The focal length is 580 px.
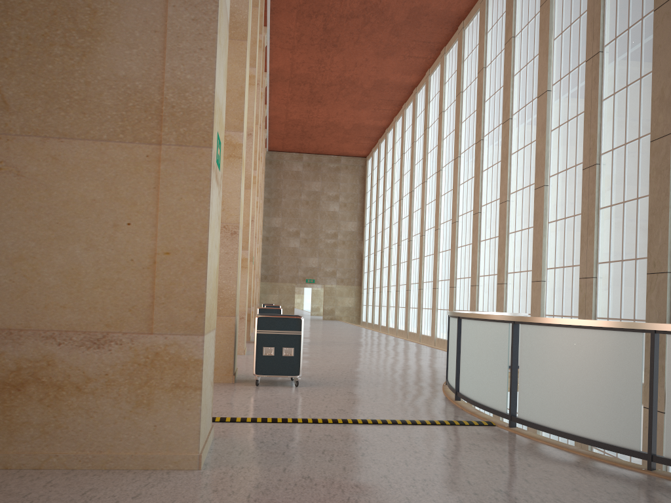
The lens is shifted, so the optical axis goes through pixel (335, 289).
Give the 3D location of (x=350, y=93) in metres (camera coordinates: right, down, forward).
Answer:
(1.09, -14.47, 42.89)

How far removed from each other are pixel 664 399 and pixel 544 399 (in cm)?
805

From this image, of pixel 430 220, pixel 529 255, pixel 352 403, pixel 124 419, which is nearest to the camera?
pixel 124 419

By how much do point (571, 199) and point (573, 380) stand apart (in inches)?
522

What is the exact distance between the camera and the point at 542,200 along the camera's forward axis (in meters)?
21.3

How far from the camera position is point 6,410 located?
20.0 feet

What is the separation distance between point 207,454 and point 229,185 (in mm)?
7426

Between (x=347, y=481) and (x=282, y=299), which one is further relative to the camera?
(x=282, y=299)

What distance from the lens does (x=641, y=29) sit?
16.2m

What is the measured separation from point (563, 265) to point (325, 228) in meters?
42.4

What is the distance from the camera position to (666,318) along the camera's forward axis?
47.4 ft

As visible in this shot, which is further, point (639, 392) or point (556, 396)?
point (556, 396)

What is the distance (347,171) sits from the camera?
201 feet

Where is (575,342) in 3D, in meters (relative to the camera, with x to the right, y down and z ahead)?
(3.26, 0.72, 7.89)

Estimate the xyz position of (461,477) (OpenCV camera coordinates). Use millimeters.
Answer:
(1390, 2069, 6390)

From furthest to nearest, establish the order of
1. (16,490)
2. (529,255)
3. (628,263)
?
(529,255)
(628,263)
(16,490)

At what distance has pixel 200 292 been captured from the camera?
6342mm

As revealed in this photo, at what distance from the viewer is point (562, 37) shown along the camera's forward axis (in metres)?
20.6

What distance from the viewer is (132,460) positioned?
6193 millimetres

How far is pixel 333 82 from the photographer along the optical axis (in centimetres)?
4083

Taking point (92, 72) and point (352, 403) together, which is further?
point (352, 403)

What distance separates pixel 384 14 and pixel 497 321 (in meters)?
26.3

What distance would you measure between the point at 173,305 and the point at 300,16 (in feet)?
96.1
